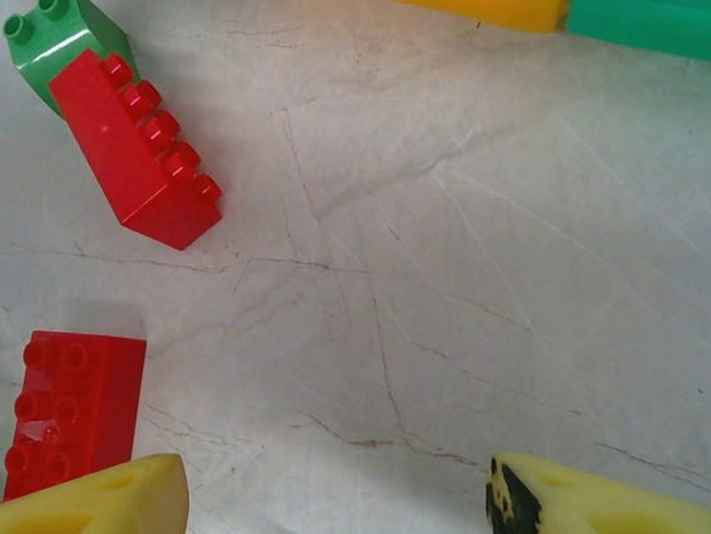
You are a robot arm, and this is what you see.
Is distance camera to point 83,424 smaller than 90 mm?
no

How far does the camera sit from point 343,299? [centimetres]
15.7 cm

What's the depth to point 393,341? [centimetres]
15.0 cm

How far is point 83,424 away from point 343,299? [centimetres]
8.7 cm

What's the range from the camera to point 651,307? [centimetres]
13.5 cm

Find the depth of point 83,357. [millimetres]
151 mm

